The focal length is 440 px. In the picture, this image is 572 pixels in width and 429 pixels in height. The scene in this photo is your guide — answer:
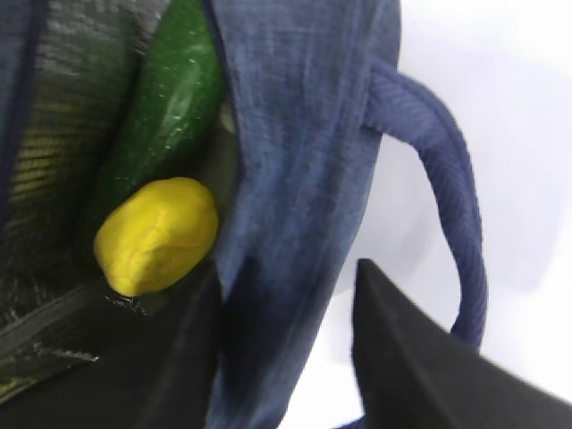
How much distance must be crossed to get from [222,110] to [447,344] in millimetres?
171

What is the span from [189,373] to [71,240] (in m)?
0.173

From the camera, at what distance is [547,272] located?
208mm

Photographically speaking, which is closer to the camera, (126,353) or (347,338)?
(126,353)

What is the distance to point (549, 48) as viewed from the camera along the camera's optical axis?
0.221 meters

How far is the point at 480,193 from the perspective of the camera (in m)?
0.227

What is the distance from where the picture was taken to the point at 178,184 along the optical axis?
0.198 metres

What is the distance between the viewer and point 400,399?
75mm

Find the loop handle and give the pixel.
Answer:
(446, 197)

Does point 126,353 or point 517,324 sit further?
point 517,324

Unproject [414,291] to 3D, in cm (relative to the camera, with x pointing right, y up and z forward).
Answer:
(6.8, -5.1, 23.8)

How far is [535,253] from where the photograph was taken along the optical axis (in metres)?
0.211

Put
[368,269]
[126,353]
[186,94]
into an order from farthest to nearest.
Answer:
[186,94], [368,269], [126,353]

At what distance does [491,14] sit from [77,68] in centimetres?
20.9

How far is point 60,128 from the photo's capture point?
0.186 meters

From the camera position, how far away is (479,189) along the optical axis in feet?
0.748

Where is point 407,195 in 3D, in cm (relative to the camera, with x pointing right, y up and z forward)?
(6.7, 0.2, 24.7)
